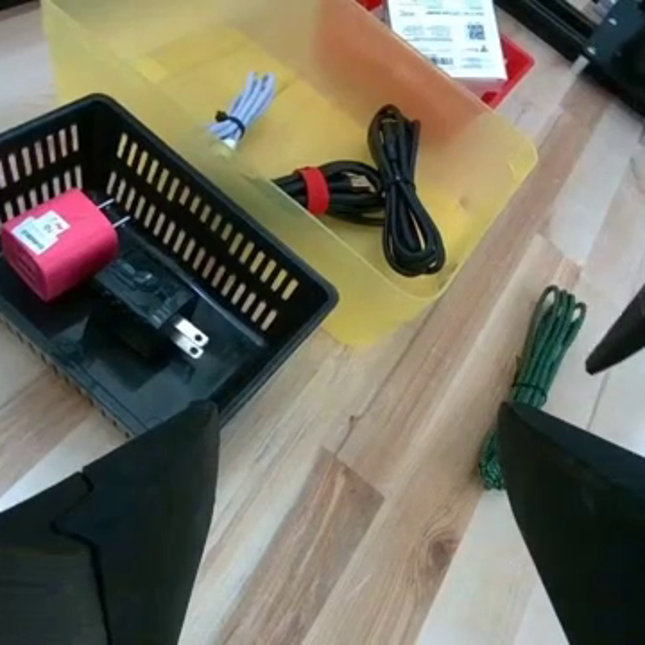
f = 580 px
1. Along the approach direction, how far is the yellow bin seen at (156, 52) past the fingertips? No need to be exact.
roughly 0.33 m
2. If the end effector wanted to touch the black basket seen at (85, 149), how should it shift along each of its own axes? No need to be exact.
left by 0.12 m, up by 0.04 m, forward by 0.20 m
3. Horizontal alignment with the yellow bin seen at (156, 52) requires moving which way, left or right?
left
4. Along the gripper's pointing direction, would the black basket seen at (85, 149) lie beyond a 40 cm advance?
nope
